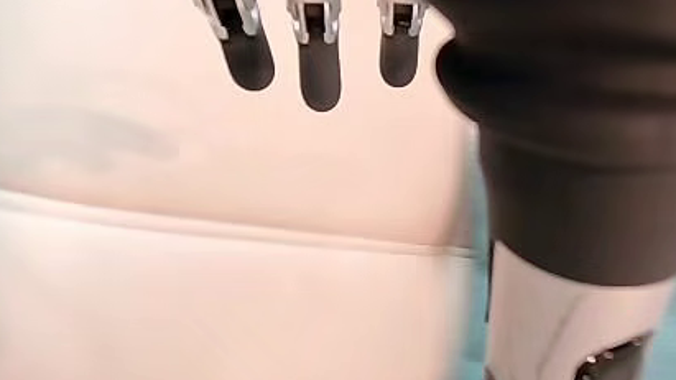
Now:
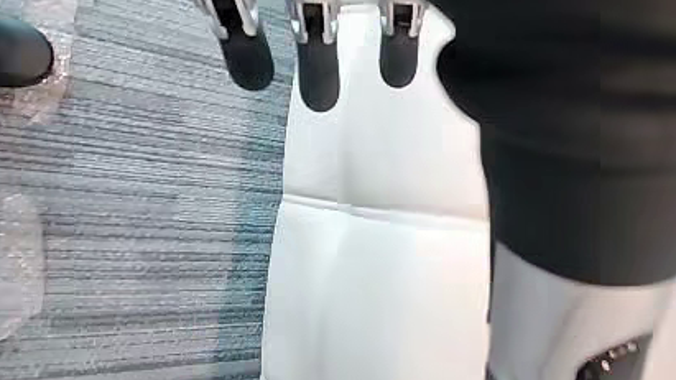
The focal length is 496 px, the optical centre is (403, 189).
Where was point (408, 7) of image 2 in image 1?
on the gripper
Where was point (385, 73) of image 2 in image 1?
on the gripper
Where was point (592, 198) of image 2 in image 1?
on the gripper
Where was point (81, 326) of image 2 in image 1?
out of view
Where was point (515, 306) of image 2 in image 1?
on the gripper
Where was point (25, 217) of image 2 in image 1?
out of view
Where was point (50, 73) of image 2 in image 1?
out of view
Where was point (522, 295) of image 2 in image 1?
on the gripper
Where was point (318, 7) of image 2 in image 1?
on the gripper
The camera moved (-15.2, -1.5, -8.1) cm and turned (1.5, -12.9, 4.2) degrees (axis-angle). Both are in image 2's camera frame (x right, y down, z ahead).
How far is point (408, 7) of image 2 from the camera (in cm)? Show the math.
In image 1: it moves with the camera, so can't triangulate
Depth by eye ≈ 15.0 cm
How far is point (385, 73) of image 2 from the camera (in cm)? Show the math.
In image 1: it moves with the camera, so can't triangulate
Depth by eye ≈ 18.7 cm
